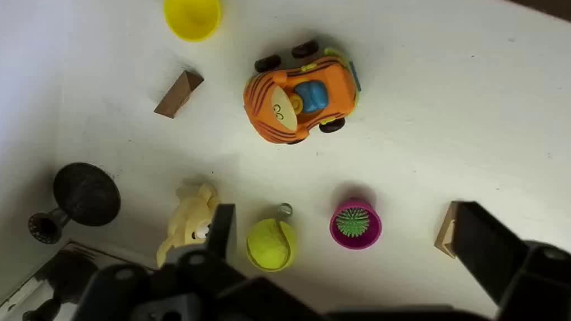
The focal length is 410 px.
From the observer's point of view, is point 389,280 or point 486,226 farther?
point 389,280

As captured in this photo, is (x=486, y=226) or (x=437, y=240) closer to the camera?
(x=486, y=226)

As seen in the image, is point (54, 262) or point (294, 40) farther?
point (54, 262)

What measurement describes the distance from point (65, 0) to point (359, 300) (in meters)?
0.519

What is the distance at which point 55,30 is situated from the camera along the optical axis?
0.447 meters

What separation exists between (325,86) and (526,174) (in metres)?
0.252

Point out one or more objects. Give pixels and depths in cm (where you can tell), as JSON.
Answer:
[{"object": "brown block", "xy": [179, 94], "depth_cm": 46.1}, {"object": "tan block", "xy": [446, 231]}, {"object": "tiny ball", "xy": [352, 222], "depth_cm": 49.4}]

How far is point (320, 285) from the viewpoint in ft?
1.834

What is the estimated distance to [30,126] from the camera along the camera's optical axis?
0.465 m

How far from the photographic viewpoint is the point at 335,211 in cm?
49.3

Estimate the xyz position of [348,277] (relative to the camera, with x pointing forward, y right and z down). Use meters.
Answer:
(0.549, 0.084, 0.158)

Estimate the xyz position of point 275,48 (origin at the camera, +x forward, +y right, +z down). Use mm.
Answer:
(442, -11, -121)

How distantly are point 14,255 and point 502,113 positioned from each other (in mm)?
615

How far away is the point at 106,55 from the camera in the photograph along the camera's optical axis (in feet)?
1.543

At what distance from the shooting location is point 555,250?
0.120m

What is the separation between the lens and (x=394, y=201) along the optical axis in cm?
49.6

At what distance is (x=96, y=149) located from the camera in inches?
20.58

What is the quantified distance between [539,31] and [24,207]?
0.617 meters
